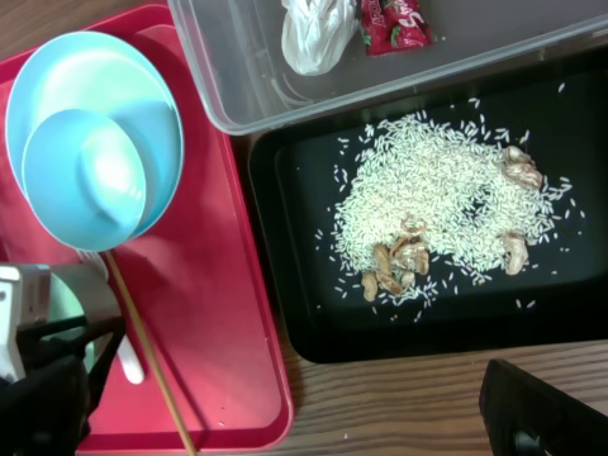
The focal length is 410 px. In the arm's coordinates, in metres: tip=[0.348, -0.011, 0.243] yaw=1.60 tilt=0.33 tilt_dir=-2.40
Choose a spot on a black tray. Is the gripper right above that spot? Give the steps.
Black tray: pixel (607, 126)
Where the gripper would land: (353, 217)
Error right in the image ≈ 0.170 m
Error up in the image ≈ 0.071 m
Image right, in the arm's axes = (cos(yaw), sin(yaw)) = (cos(1.60), sin(1.60)) = (-0.029, 1.000)
Image up, in the arm's axes = (-sin(yaw), cos(yaw)) = (-1.000, -0.029)
Move = error right × image right + error up × image up = 0.170 × (-0.029, 1.000) + 0.071 × (-1.000, -0.029) = (-0.076, 0.168) m
New position = tip + move = (0.348, -0.011) + (-0.076, 0.168) = (0.272, 0.157) m
Distance to move = √((-0.076)² + 0.168²) = 0.184 m
Lined up (within 0.02 m)? 0.184 ≥ 0.02, so no
